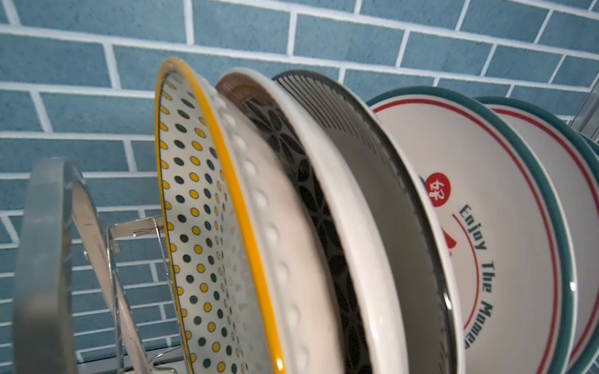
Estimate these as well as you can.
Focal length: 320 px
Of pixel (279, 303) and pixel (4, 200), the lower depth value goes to pixel (279, 303).
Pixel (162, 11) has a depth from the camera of 299mm.
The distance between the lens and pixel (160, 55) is 315mm.
